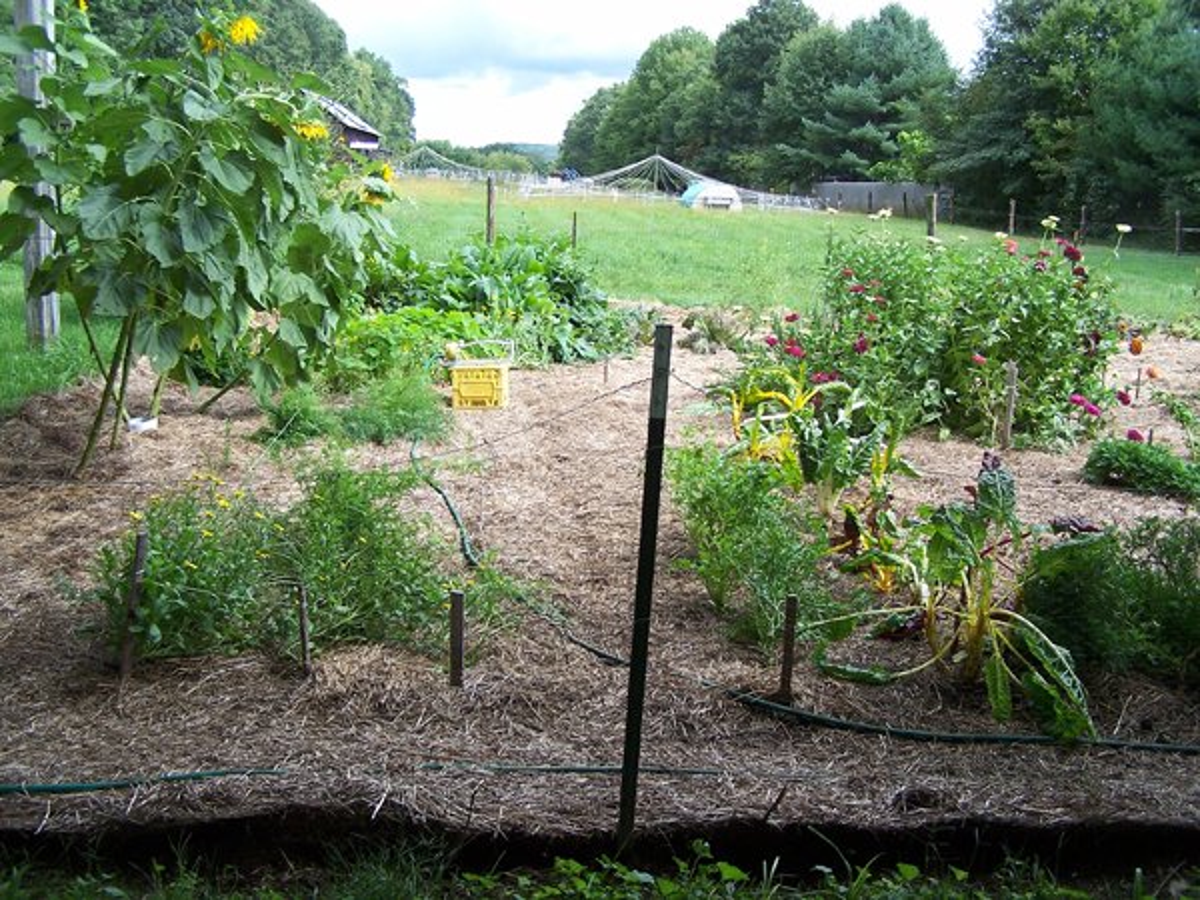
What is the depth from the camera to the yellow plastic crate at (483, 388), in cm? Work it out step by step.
Edge pixels: (450, 384), (508, 384)
True span parallel to the image plane ≈ 29.5 cm
Span in the image = 508 - 450 = 58 px
Focal length ≈ 1190 px
Distance = focal length · true span / span in the image = 1190 · 29.5 / 58 = 605.3 cm
